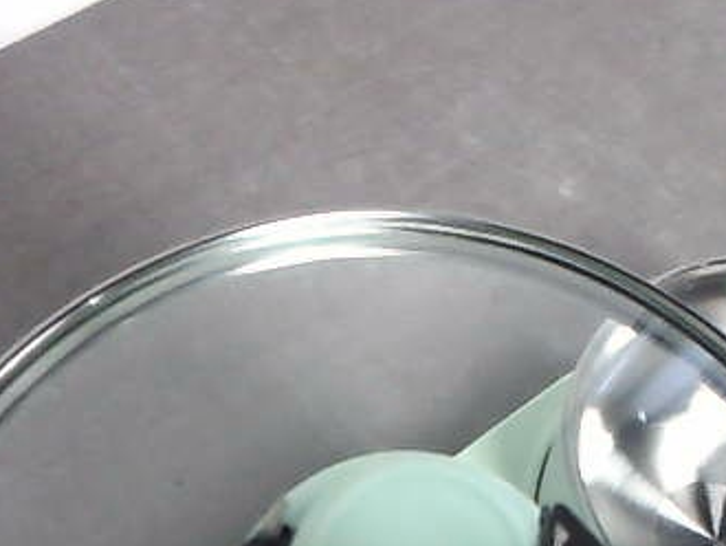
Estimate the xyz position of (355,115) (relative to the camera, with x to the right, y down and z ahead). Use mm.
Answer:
(-4, -91, 583)

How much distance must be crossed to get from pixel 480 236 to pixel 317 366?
10.61 inches

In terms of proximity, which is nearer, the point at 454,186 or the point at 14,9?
the point at 454,186

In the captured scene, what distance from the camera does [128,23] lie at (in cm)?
61.9

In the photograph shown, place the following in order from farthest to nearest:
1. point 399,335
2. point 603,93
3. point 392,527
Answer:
point 603,93 → point 399,335 → point 392,527

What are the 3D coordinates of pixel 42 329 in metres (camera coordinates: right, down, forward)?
(-0.051, 0.009, 0.164)

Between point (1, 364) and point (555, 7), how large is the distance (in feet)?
1.756

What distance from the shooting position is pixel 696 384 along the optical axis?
16.9 centimetres

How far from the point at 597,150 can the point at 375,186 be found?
0.131 metres

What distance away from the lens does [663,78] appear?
23.66 inches

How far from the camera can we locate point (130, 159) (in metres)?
0.565

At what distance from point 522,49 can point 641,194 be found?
0.124 m

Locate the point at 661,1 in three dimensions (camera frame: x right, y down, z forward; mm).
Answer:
(190, -173, 635)

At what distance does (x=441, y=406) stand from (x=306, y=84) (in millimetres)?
222

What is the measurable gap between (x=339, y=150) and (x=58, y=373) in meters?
0.419

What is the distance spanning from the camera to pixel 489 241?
0.177 meters

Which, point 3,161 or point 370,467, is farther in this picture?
point 3,161

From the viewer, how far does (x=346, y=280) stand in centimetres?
53.2

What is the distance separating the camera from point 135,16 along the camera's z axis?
62.3 cm

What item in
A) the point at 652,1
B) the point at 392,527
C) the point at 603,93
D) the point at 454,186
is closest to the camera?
the point at 392,527

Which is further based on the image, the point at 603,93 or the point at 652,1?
the point at 652,1

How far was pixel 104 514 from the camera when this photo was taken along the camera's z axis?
1.350ft

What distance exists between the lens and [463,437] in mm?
470
